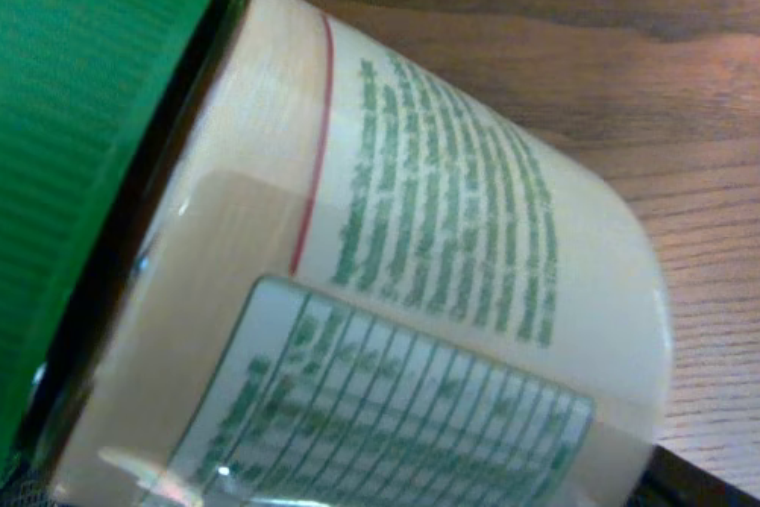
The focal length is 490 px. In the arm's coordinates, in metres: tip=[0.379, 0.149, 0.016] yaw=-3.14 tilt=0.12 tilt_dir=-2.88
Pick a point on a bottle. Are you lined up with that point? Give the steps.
Bottle: at (229, 280)
Spot straight below the gripper: (295, 333)
Gap right in the image ≈ -0.011 m
Gap up in the image ≈ 0.046 m
Image right, in the arm's axes = (cos(yaw), sin(yaw)) = (cos(-3.14), sin(-3.14)) = (-1.000, -0.002)
Image up, in the arm's axes = (-sin(yaw), cos(yaw)) = (0.002, -1.000)
Move = gap right * image right + gap up * image up = -0.011 * (-1.000, -0.002) + 0.046 * (0.002, -1.000) = (0.011, -0.046) m
New position = tip + move = (0.379, 0.149) + (0.011, -0.046) = (0.390, 0.103) m
Length of the move = sqrt(0.011^2 + (-0.046)^2) = 0.047 m
Lined up (within 0.02 m)? 0.047 >= 0.02, so no
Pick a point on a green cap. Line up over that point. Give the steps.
Green cap: at (44, 103)
Spot straight below the gripper: (295, 333)
Gap right in the image ≈ -0.030 m
Gap up in the image ≈ 0.062 m
Image right, in the arm's axes = (cos(yaw), sin(yaw)) = (cos(-3.14), sin(-3.14)) = (-1.000, -0.002)
Image up, in the arm's axes = (-sin(yaw), cos(yaw)) = (0.002, -1.000)
Move = gap right * image right + gap up * image up = -0.030 * (-1.000, -0.002) + 0.062 * (0.002, -1.000) = (0.030, -0.062) m
New position = tip + move = (0.379, 0.149) + (0.030, -0.062) = (0.409, 0.087) m
Length of the move = sqrt(0.030^2 + (-0.062)^2) = 0.069 m
Already lined up (within 0.02 m)? 0.069 >= 0.02, so no
